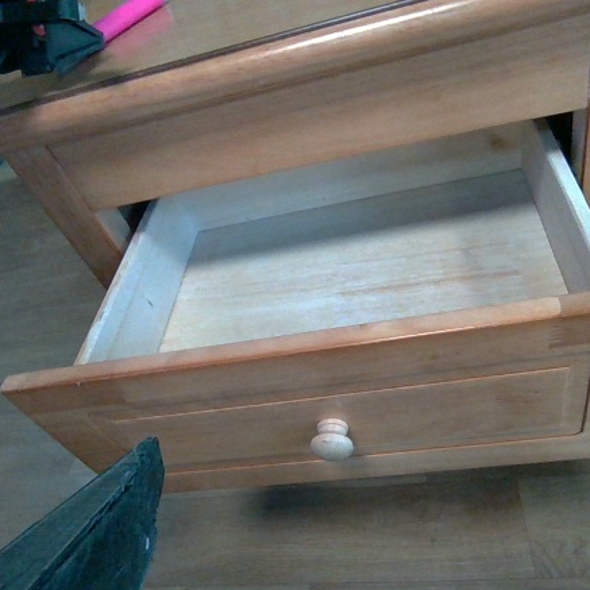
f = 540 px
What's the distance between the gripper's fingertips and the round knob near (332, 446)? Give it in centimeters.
around 21.0 cm
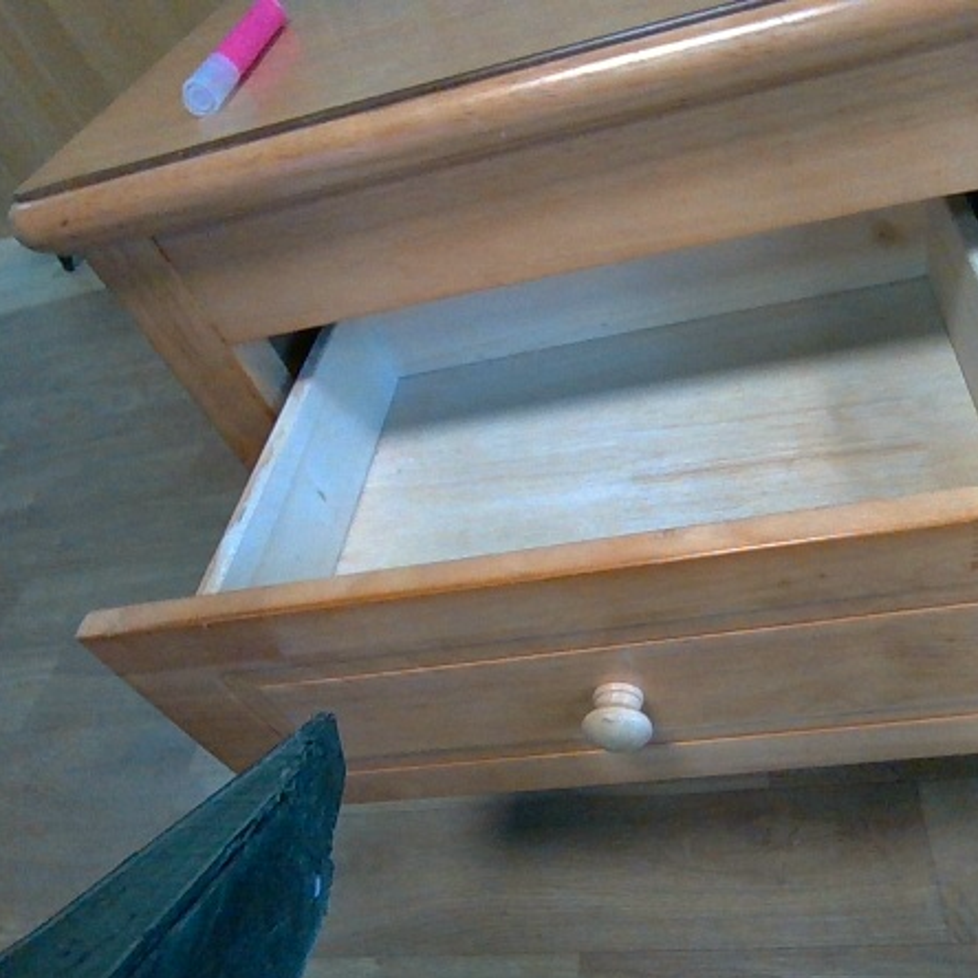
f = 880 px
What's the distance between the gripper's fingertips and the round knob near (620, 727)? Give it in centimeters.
around 20.8 cm
